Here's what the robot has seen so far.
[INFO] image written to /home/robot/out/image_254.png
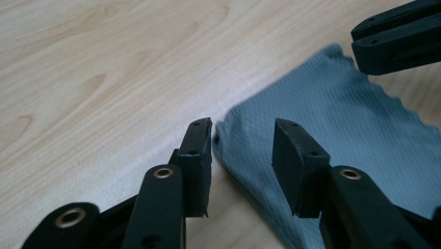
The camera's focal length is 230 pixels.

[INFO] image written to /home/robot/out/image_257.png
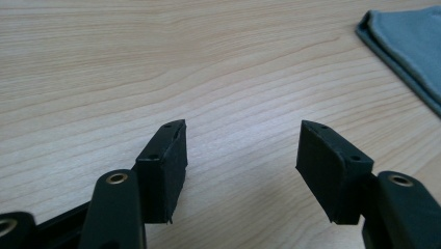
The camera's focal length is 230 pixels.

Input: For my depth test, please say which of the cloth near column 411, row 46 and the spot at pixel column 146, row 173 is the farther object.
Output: cloth near column 411, row 46
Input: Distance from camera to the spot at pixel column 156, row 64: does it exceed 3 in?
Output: yep
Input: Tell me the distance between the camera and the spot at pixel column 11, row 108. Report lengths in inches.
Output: 4.5
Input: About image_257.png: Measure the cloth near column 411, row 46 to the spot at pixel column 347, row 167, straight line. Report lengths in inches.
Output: 8.0
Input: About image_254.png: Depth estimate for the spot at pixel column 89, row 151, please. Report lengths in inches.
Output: 5.2
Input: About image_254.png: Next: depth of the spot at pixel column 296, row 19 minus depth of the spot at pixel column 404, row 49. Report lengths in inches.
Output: 3.1
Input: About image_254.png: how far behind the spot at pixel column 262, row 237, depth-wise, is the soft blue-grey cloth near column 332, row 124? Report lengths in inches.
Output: 1.1
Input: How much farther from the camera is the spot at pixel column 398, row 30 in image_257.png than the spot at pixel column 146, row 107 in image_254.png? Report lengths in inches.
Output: 2.3
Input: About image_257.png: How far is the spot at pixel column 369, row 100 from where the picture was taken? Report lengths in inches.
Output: 6.3
